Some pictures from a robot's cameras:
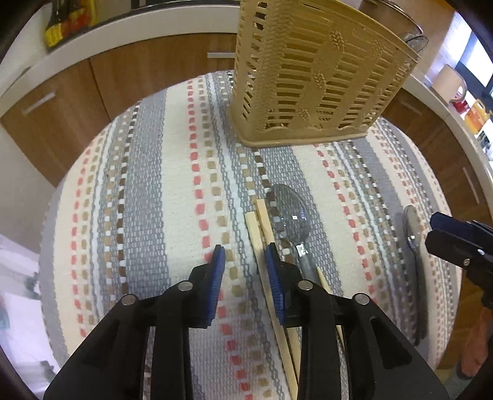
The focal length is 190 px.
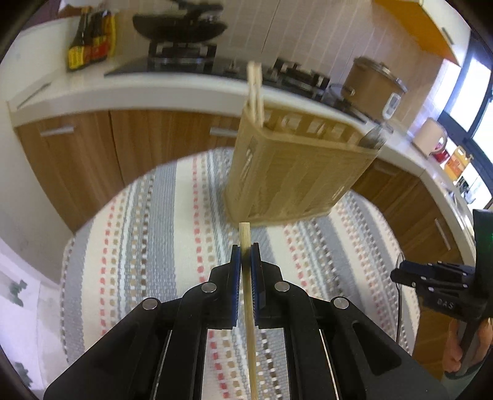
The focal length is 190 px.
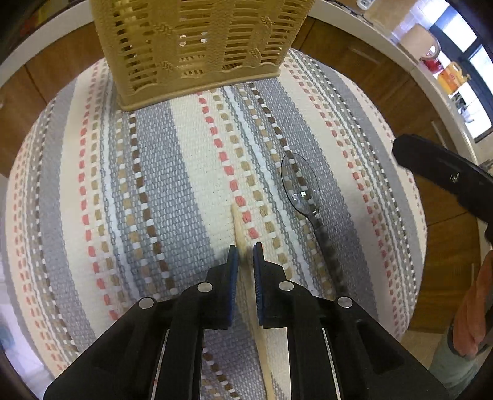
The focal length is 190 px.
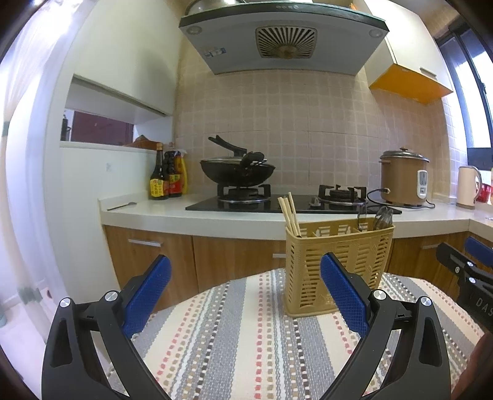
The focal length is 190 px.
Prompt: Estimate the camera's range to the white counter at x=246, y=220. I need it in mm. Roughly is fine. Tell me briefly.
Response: It's 471 millimeters away.

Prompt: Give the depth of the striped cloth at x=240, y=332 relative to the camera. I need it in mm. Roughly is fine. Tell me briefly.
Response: 242 millimeters from the camera.

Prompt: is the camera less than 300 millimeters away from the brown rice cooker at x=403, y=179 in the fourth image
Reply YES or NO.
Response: NO

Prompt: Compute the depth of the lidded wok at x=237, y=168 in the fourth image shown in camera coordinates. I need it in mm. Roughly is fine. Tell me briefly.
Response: It's about 645 millimeters away.

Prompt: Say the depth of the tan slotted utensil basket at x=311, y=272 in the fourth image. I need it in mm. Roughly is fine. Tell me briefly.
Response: Depth: 252 millimeters.

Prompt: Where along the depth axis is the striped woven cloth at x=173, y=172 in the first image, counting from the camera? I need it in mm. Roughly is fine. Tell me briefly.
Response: I'd say 155 millimeters.

